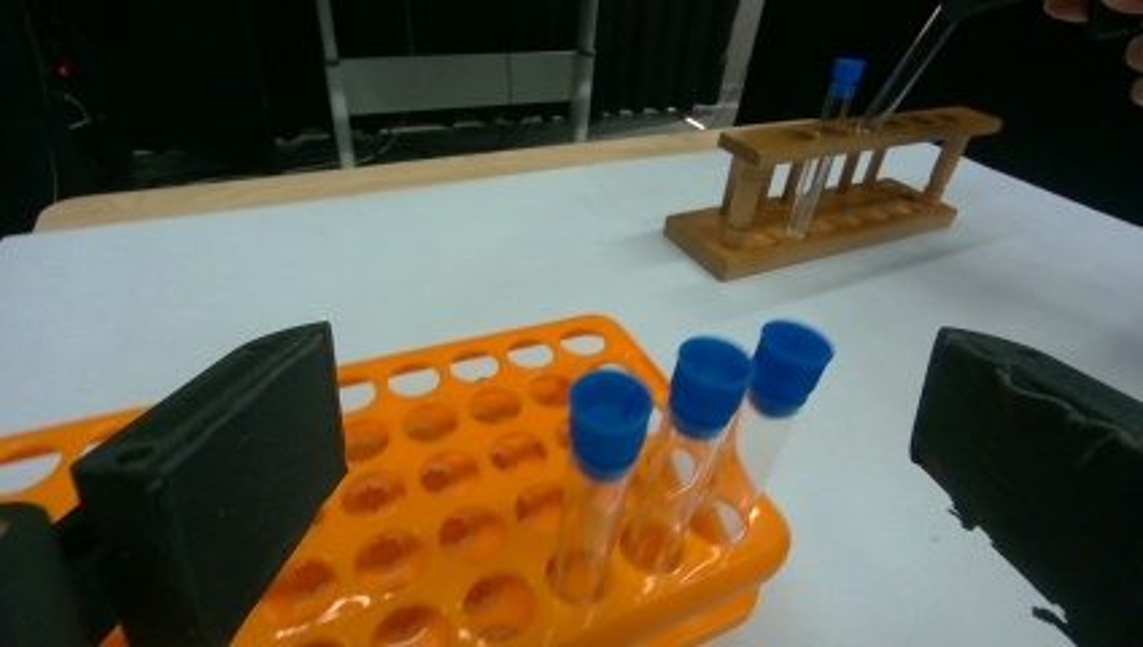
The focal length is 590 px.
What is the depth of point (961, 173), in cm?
57.2
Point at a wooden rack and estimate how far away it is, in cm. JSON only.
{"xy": [874, 208], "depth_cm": 45.1}
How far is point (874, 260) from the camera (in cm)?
41.4
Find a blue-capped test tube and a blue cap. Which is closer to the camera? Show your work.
Blue-capped test tube: pixel (847, 66), depth ~ 34.6 cm
Blue cap: pixel (607, 397), depth ~ 11.6 cm
Depths: 11.6 < 34.6
Closer: blue cap
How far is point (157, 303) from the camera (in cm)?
30.9
